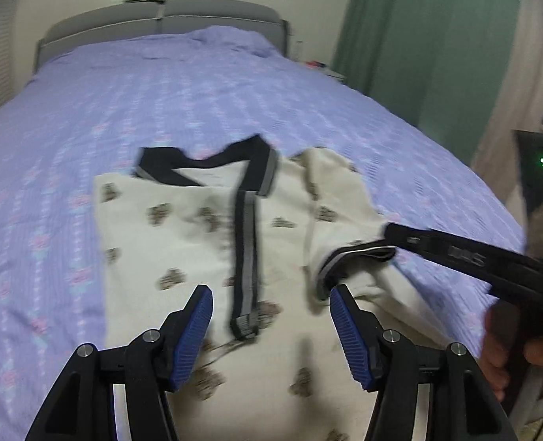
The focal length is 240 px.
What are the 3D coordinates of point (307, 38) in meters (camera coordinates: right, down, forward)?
(0.324, -1.668, 1.750)

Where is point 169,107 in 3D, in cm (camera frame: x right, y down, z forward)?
(-17.7, -19.9, 36.5)

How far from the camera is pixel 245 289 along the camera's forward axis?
16.9 cm

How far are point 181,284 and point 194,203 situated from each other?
0.223 feet

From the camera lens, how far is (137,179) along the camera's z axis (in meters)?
0.200

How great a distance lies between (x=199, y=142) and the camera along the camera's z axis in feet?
0.990

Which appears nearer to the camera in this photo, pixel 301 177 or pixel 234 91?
pixel 301 177

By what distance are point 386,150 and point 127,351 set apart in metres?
0.487

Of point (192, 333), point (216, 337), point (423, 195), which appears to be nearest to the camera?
point (192, 333)

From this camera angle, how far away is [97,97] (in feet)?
1.289

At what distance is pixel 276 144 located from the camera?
34.0 cm

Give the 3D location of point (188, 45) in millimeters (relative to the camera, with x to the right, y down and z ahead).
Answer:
(-423, -907, 963)

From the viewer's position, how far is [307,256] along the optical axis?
0.709 feet

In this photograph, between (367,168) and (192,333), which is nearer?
(192,333)

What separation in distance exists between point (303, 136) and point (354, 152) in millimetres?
91

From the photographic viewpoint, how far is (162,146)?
28.1 cm

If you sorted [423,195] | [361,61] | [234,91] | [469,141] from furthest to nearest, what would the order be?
[361,61]
[469,141]
[234,91]
[423,195]

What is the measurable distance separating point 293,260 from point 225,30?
4.323 ft

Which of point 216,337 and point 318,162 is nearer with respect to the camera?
point 216,337

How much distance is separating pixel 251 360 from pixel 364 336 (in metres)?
0.093

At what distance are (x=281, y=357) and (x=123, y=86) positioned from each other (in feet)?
2.132

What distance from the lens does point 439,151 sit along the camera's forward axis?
55.3 centimetres

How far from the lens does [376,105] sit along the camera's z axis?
2.455 feet
